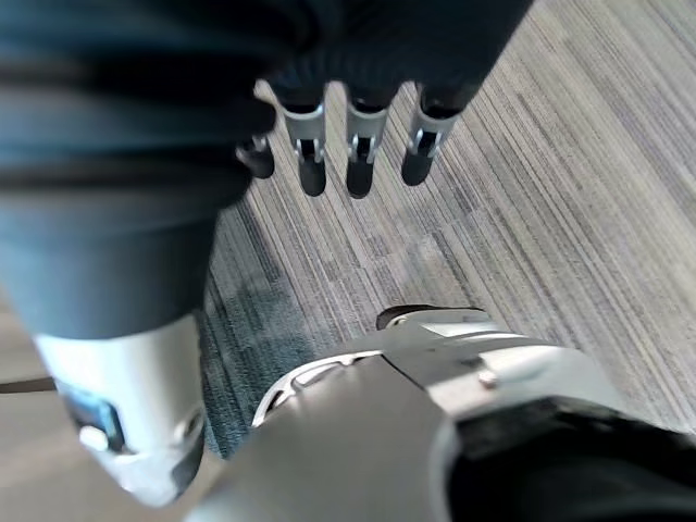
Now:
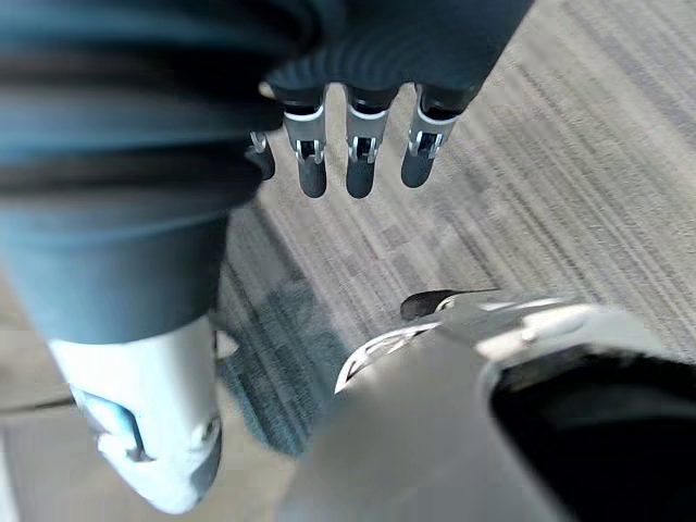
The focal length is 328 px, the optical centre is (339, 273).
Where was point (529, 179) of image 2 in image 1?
[515, 207]
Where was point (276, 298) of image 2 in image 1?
[249, 296]
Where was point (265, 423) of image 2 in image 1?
[219, 429]
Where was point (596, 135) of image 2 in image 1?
[584, 172]
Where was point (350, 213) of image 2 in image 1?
[338, 217]
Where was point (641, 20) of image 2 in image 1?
[637, 67]
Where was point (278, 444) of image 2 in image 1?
[231, 451]
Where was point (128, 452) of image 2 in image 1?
moved
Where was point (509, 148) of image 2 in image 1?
[500, 173]
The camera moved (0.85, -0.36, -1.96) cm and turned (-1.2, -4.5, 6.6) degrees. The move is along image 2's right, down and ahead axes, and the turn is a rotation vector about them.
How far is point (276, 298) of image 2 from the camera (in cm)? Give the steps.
Match in image 1: (249, 296)
Lens distortion: small
Corrected for the turn = (249, 296) rotated by (1.2, 4.5, -6.6) degrees = (279, 297)
Parallax in x = 279 - 276 = 3 px, too small to triangulate
Depth ≈ 63.8 cm
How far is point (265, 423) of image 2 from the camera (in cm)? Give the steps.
Match in image 1: (219, 429)
Lens distortion: small
Corrected for the turn = (219, 429) rotated by (1.2, 4.5, -6.6) degrees = (266, 428)
Parallax in y = 428 - 423 = 5 px, too small to triangulate
Depth ≈ 62.6 cm
